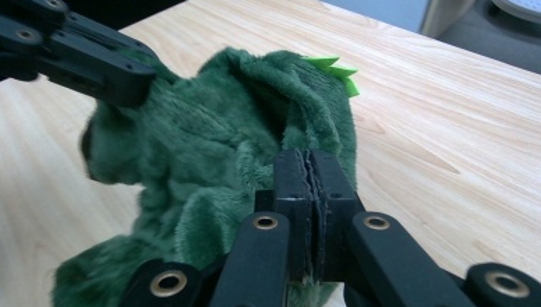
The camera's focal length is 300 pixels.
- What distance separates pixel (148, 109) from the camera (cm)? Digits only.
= 13.5
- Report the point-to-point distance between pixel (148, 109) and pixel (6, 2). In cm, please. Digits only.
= 7.8
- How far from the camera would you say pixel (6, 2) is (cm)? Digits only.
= 13.5
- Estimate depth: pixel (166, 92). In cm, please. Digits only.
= 13.3
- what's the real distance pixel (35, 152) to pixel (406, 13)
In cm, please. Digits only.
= 137.7
